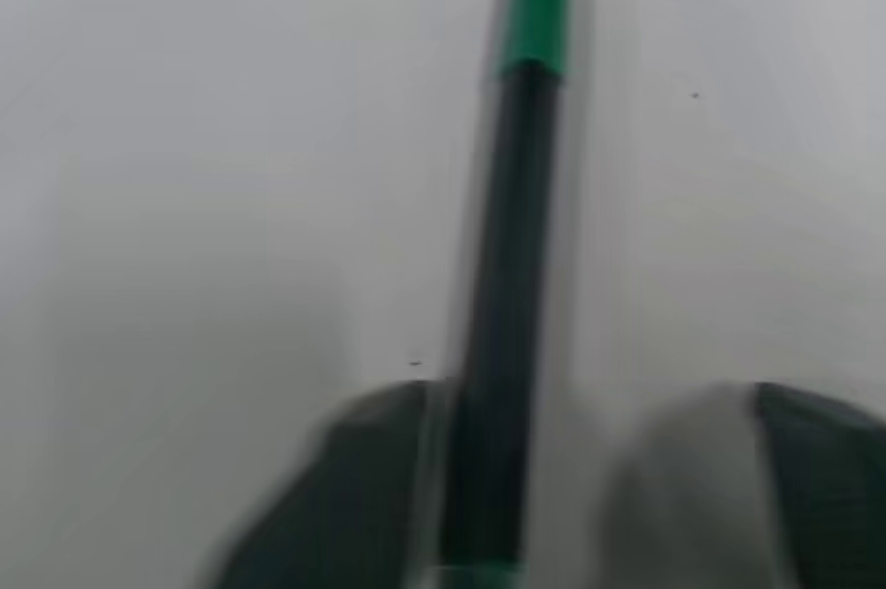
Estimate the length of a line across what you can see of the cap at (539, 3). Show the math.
Physical span ≈ 1.0 cm
Opposite edges: (511, 1), (566, 6)
Span in the image = √((566 - 511)² + (6 - 1)²) = 55 px
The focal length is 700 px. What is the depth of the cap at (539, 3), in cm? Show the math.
Depth = focal length × physical span / span in the image = 700 × 1.0 / 55 = 12.7 cm
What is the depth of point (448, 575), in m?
0.092
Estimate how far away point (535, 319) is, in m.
0.109
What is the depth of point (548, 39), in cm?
12.0
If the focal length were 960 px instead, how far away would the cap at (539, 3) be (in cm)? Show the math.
Depth = focal length × physical span / span in the image = 960 × 1.0 / 55 = 17.5 cm
